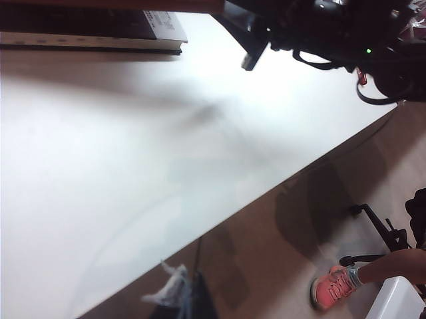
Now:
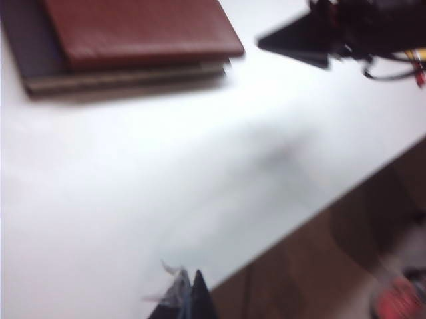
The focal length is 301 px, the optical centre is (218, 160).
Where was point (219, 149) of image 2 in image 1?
[174, 125]
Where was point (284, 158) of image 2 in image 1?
[237, 139]
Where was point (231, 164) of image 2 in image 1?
[185, 140]
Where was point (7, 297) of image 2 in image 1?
out of view
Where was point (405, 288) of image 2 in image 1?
[340, 274]
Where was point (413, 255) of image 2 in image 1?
[348, 244]
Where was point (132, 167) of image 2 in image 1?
[78, 136]
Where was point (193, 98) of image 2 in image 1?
[147, 71]
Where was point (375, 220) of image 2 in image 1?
[316, 212]
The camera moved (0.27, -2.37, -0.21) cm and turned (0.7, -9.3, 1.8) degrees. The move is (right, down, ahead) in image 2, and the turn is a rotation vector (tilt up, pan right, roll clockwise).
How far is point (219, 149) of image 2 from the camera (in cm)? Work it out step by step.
Match in image 1: (174, 125)
Lens distortion: small
Corrected for the turn = (174, 125) rotated by (-0.7, 9.3, -1.8) degrees = (222, 130)
Disparity in y = 130 − 149 = -19 px
Pixels from centre = 130 − 160 = -30 px
Depth = (focal length × move down − pixels from centre × move ahead) / disparity = (301 × (-2.37) − (-30) × (-0.21)) / (-19) = (-713.37 − 6.3) / (-19) = -719.67 / (-19) = 37.9 cm
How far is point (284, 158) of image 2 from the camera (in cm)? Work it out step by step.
Match in image 1: (237, 139)
Lens distortion: small
Corrected for the turn = (237, 139) rotated by (-0.7, 9.3, -1.8) degrees = (286, 141)
Disparity in y = 141 − 158 = -17 px
Pixels from centre = 141 − 160 = -19 px
Depth = (focal length × move down − pixels from centre × move ahead) / disparity = (301 × (-2.37) − (-19) × (-0.21)) / (-17) = (-713.37 − 3.99) / (-17) = -717.36 / (-17) = 42.2 cm
